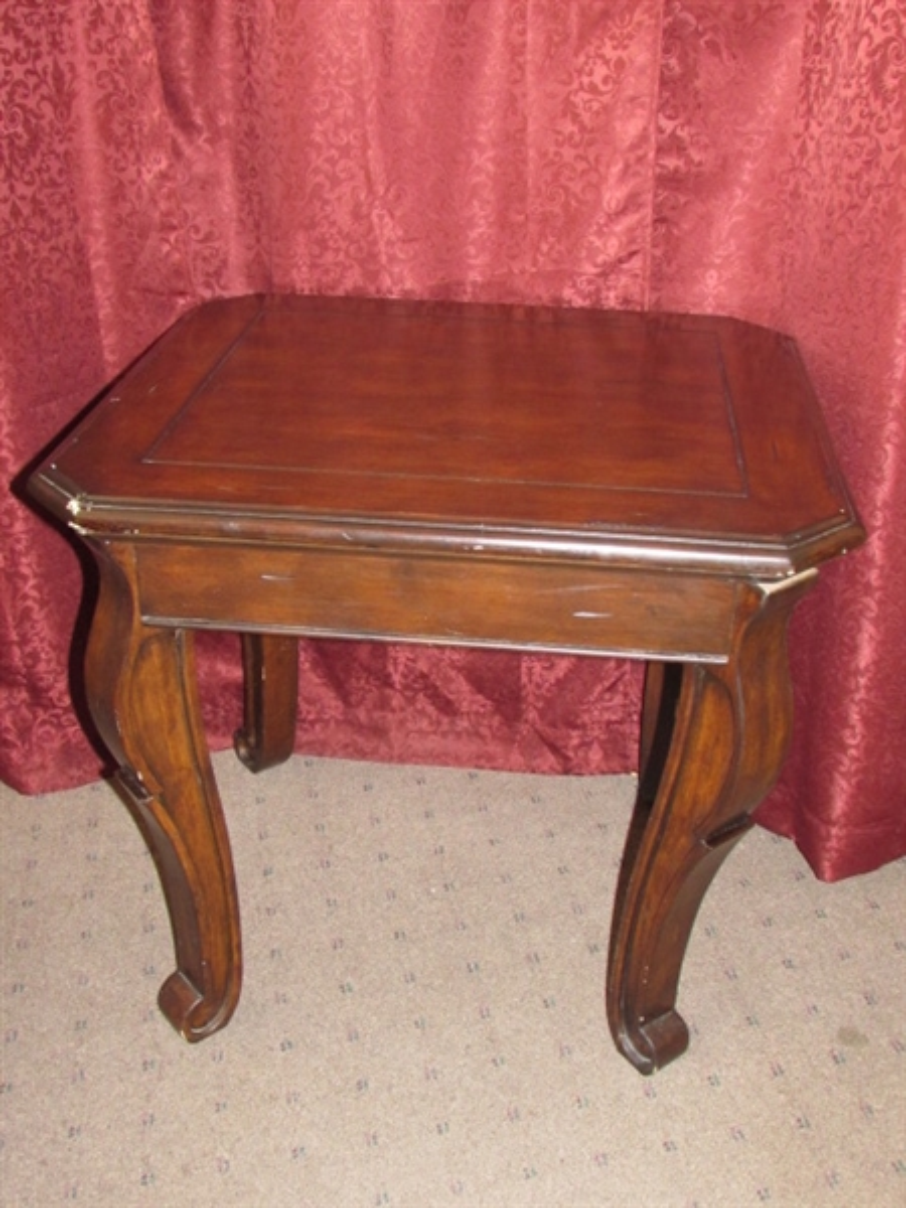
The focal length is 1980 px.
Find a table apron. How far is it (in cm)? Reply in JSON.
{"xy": [435, 596], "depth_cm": 160.6}
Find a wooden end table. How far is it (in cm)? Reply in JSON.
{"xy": [454, 550], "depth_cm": 155.2}
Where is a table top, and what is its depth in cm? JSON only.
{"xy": [462, 435], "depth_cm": 167.7}
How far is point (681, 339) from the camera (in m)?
1.886
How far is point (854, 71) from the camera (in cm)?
177.9
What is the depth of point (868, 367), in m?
1.872
